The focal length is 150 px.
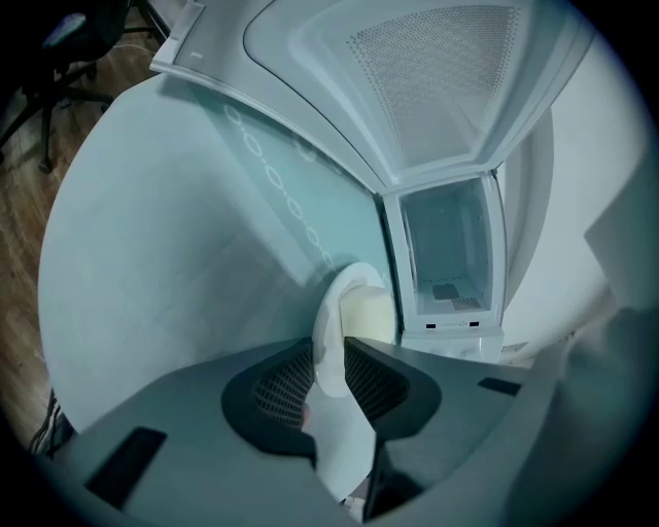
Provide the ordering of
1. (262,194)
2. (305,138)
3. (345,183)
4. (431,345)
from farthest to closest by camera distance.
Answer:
(431,345), (345,183), (305,138), (262,194)

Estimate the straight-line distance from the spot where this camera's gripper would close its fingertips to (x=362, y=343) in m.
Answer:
0.024

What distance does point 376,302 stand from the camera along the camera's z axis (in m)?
0.140

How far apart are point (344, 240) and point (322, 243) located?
0.045 m

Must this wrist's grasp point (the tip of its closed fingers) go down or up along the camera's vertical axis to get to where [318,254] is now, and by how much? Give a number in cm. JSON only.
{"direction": "up", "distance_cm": 6.1}

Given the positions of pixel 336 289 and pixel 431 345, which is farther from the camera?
pixel 431 345

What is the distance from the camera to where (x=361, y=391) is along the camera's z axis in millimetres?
78

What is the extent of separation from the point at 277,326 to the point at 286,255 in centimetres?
4.6

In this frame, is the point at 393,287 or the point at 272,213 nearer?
the point at 272,213

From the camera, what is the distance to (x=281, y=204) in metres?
0.103

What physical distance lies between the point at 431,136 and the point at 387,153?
0.059 m

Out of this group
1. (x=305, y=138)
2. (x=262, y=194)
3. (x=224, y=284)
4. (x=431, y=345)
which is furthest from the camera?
(x=431, y=345)

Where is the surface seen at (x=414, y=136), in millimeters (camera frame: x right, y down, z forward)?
(97, -145, 134)

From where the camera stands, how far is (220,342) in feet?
0.198

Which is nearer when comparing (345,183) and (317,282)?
(317,282)

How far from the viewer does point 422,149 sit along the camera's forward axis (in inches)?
6.32

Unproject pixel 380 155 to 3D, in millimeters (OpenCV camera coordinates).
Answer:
(64, -135, 166)

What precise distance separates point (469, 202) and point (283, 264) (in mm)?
483

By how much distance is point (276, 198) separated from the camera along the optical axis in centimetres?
10.0

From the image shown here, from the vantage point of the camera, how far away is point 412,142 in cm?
14.6

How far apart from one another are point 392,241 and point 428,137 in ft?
0.714

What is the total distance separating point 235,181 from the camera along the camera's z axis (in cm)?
7.5

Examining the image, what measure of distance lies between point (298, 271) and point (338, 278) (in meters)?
0.037

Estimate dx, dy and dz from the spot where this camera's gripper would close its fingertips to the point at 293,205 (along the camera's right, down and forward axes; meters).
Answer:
(-0.035, -0.098, 0.004)

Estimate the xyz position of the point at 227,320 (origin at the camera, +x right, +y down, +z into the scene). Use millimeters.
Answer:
(-49, 28, 65)

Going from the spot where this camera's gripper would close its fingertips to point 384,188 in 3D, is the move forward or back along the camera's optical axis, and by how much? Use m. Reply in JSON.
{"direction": "forward", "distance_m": 0.160}

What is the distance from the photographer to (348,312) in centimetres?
13.6
